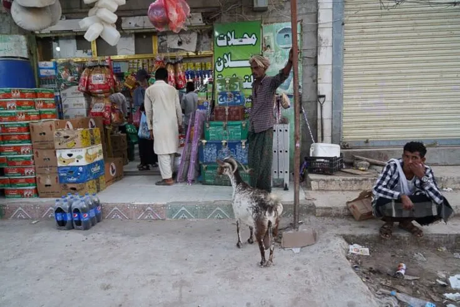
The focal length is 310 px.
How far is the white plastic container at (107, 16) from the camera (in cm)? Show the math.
Opposite edges: (97, 9), (116, 21)
Actual size ≈ 30.6 cm
Size in pixels = √((116 - 97)² + (21 - 9)²) = 22 px
Distance from the camera = focal length × actual size / size in pixels = 310 × 30.6 / 22 = 431.2 cm
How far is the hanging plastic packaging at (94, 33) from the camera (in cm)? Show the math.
Opposite edges: (100, 23), (87, 40)
Actual size ≈ 29.6 cm
Size in pixels = √((100 - 87)² + (40 - 23)²) = 21 px
Distance from the camera = focal length × actual size / size in pixels = 310 × 29.6 / 21 = 437.0 cm
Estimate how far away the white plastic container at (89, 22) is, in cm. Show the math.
Opposite edges: (80, 27), (98, 17)
Actual size ≈ 28.3 cm
Size in pixels = √((98 - 80)² + (27 - 17)²) = 21 px
Distance from the camera = focal length × actual size / size in pixels = 310 × 28.3 / 21 = 417.8 cm
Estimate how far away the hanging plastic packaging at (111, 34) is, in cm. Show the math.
Opposite edges: (114, 25), (109, 44)
Actual size ≈ 27.6 cm
Size in pixels = √((114 - 109)² + (44 - 25)²) = 20 px
Distance from the camera = focal length × actual size / size in pixels = 310 × 27.6 / 20 = 427.8 cm
